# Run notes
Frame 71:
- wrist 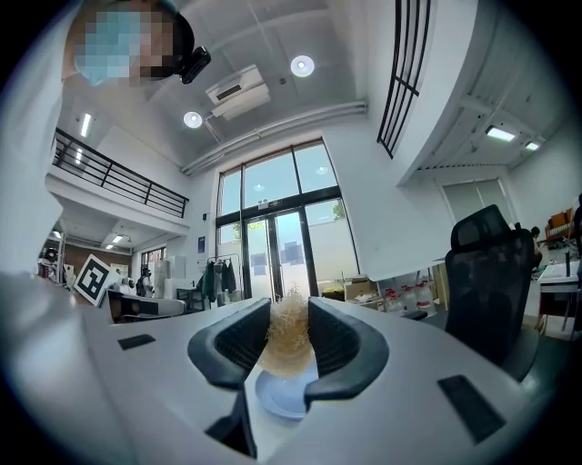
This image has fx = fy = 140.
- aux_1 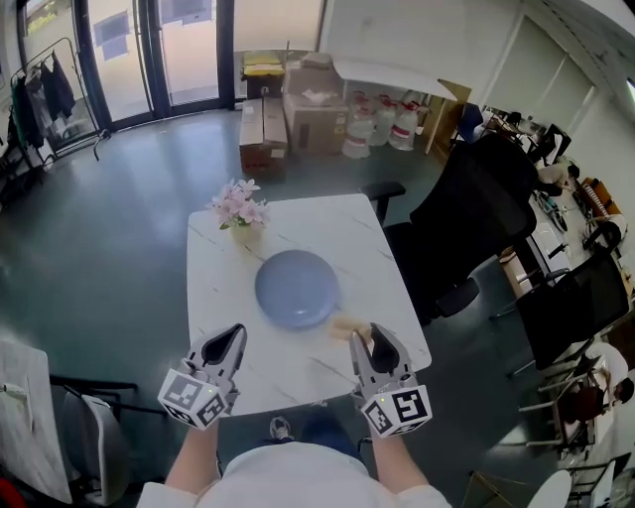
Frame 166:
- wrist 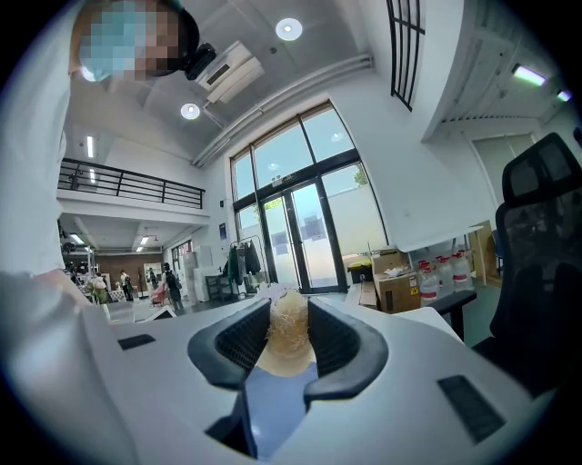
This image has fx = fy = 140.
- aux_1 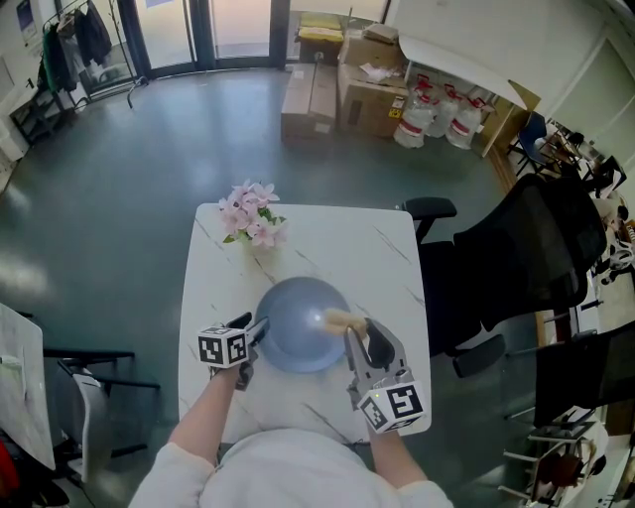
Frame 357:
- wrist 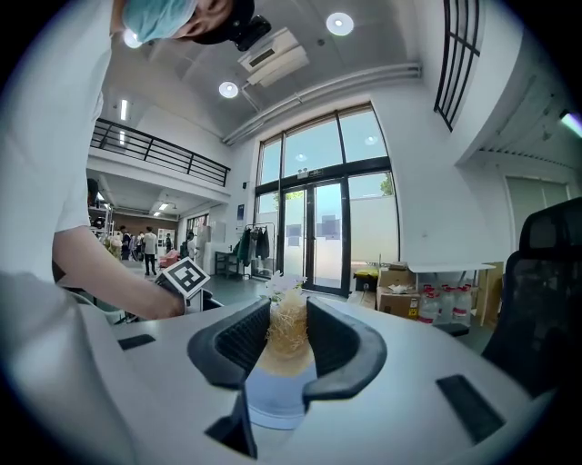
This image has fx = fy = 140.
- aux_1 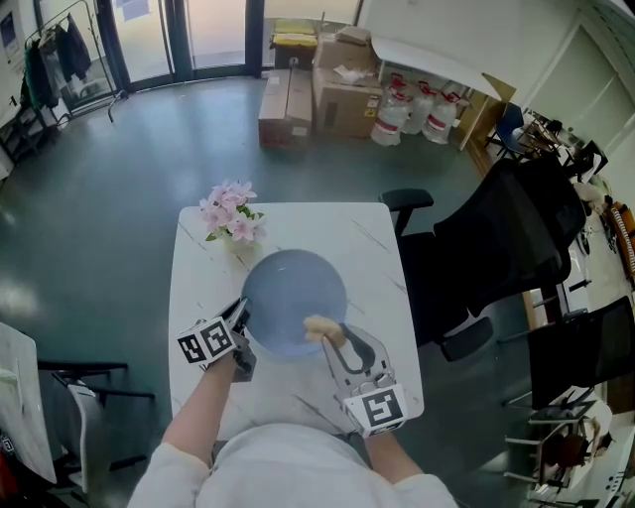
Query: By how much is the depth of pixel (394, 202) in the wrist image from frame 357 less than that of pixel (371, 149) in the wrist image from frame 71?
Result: 0.5 m.
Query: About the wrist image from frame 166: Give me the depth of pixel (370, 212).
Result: Roughly 2.2 m.
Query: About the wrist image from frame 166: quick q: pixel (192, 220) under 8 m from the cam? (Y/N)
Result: Y.
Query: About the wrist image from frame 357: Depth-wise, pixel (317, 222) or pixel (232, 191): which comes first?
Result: Pixel (317, 222).
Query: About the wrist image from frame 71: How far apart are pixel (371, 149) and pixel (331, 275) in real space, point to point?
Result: Roughly 2.9 m.
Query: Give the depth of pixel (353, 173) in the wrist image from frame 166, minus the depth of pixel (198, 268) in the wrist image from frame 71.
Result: -0.8 m.
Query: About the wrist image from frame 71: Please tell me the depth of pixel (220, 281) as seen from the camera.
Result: Roughly 2.8 m.
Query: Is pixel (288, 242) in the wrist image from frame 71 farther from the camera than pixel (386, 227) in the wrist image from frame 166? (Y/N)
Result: Y.
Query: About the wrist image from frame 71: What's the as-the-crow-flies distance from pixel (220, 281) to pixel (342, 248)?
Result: Roughly 2.7 m.
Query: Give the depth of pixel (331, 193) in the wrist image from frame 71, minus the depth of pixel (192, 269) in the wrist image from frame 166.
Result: -0.7 m.
